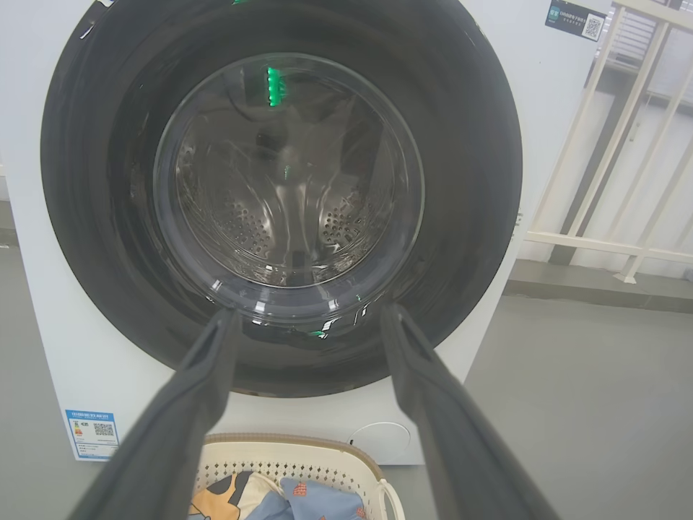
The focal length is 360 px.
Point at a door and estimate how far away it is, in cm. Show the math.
Pixel: (465, 180)
Edge pixels: (46, 198), (519, 198)
Size in the image = 519 - 46 = 473 px
Physical size ≈ 45.1 cm
Depth = focal length · physical size / size in the image = 360 · 45.1 / 473 = 34.3 cm
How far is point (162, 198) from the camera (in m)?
0.376
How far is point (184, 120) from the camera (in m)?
0.345
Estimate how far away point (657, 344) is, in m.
1.057
